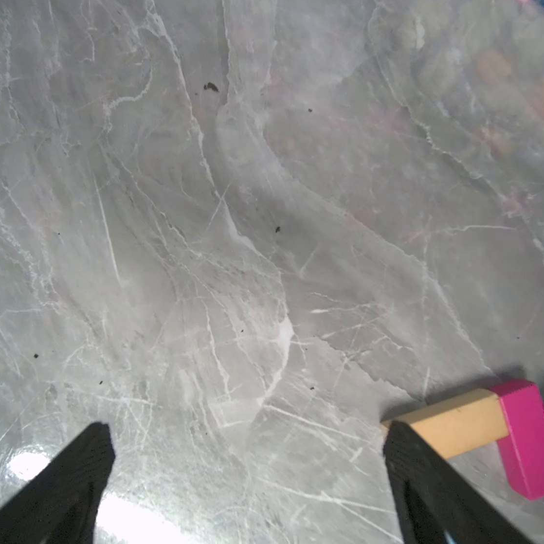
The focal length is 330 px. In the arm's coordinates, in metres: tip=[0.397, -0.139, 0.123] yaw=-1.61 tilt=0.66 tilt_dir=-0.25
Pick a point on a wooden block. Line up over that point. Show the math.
Wooden block: pixel (462, 423)
Going straight down, the gripper lands at: (227, 372)
Gap right in the picture: about 0.145 m
Gap up in the picture: about -0.031 m
Picture right, in the arm's axes = (cos(yaw), sin(yaw)) = (cos(-1.61), sin(-1.61)) = (-0.039, -0.999)
Picture up, in the arm's axes = (-sin(yaw), cos(yaw)) = (0.999, -0.039)
Move = gap right * picture right + gap up * picture up = 0.145 * (-0.039, -0.999) + (-0.031) * (0.999, -0.039) = (-0.037, -0.144) m
Goal = tip + move = (0.397, -0.139) + (-0.037, -0.144) = (0.360, -0.283) m
Distance to move = sqrt((-0.037)^2 + (-0.144)^2) = 0.149 m
Lined up before moving (within 0.02 m)? 0.149 >= 0.02, so no
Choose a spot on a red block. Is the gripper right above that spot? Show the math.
Red block: pixel (530, 457)
Going straight down, the gripper lands at: (227, 372)
Gap right in the picture: about 0.189 m
Gap up in the picture: about -0.052 m
Picture right, in the arm's axes = (cos(yaw), sin(yaw)) = (cos(-1.61), sin(-1.61)) = (-0.039, -0.999)
Picture up, in the arm's axes = (-sin(yaw), cos(yaw)) = (0.999, -0.039)
Move = gap right * picture right + gap up * picture up = 0.189 * (-0.039, -0.999) + (-0.052) * (0.999, -0.039) = (-0.059, -0.187) m
Goal = tip + move = (0.397, -0.139) + (-0.059, -0.187) = (0.338, -0.326) m
Distance to move = sqrt((-0.059)^2 + (-0.187)^2) = 0.196 m
Lined up (within 0.02 m)? 0.196 >= 0.02, so no
